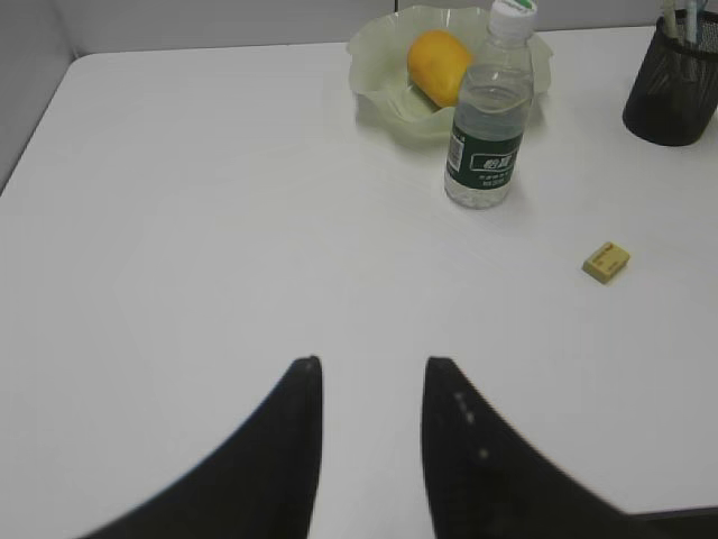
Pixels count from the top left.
**Question:** If the robot picked up the yellow eraser, would it need to carry it left or right to reach the bottle?
**Answer:** left

**Question:** With respect to the picture, does the bottle head down or up to reach the yellow eraser?
**Answer:** down

